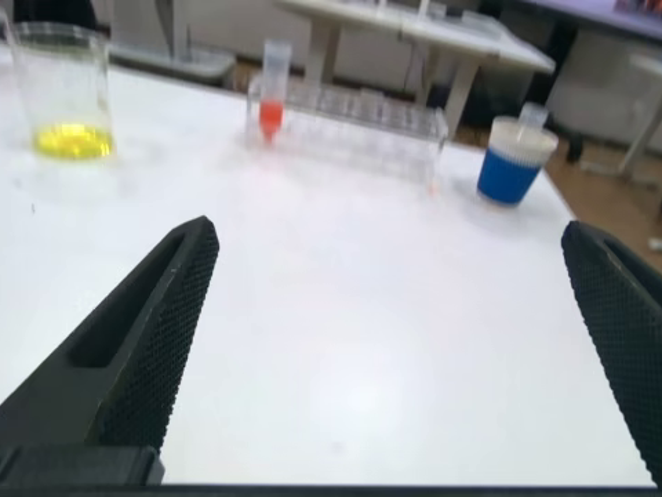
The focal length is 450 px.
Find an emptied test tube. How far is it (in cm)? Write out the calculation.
Position in the image: (279, 49)
Edges: (269, 141), (278, 42)
Span in pixels = √((278 - 269)² + (141 - 42)²) = 99 px
Physical span ≈ 11.4 cm
Distance = focal length × physical span / span in pixels = 450 × 11.4 / 99 = 51.8 cm
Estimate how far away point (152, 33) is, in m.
2.039
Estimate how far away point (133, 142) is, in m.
0.504
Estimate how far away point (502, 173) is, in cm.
53.3
